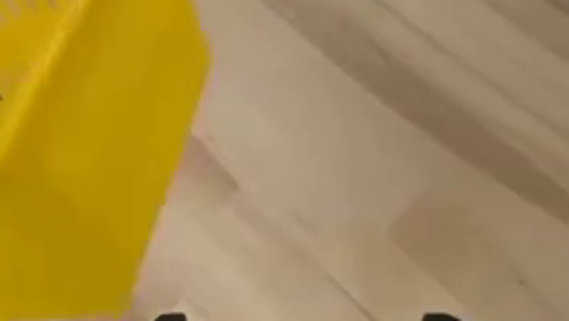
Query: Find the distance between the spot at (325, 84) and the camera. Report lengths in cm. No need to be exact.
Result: 51 centimeters
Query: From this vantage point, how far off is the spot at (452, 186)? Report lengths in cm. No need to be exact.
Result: 47 centimeters
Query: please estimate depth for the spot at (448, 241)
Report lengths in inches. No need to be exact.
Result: 18 inches
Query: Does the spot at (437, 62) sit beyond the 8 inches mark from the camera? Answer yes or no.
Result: yes
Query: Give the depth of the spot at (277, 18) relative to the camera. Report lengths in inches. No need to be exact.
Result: 21 inches
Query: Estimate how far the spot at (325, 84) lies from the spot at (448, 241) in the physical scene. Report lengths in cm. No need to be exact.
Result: 14 centimeters
